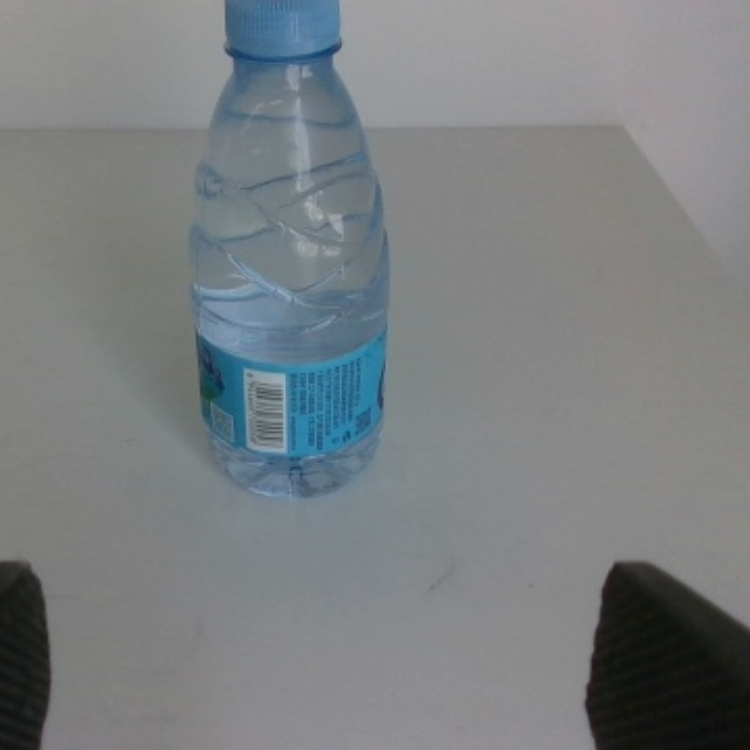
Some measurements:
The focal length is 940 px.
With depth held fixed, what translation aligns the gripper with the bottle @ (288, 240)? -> About 0.1 centimetres left and 1.6 centimetres up.
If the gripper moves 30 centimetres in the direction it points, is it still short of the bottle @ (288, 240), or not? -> no
